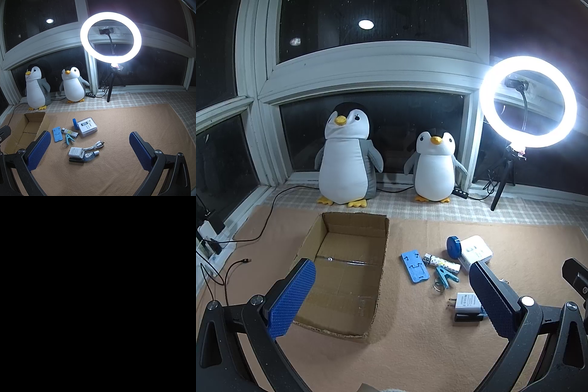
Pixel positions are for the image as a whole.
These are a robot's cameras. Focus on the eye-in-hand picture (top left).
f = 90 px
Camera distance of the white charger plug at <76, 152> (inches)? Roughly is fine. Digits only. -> 10
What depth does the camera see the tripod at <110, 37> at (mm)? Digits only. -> 363
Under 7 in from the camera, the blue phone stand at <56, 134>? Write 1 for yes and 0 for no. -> 0
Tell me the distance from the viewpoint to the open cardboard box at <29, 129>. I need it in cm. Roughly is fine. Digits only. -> 37
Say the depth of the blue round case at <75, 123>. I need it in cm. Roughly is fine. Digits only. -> 36
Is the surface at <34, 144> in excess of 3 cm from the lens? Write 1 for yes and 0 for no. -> 1
